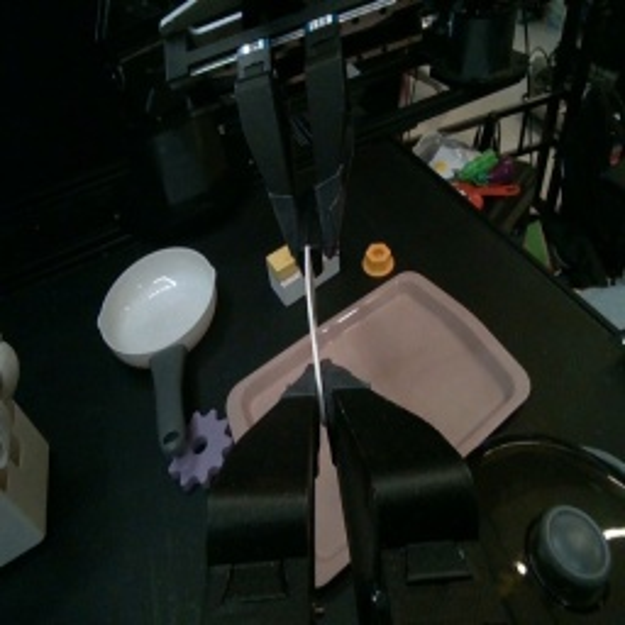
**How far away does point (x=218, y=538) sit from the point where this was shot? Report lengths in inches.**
2.7 inches.

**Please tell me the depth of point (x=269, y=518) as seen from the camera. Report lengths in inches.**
2.8 inches.

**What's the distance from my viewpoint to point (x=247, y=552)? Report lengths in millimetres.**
70 millimetres.

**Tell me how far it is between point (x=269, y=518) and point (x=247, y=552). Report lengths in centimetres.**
0.6 centimetres.

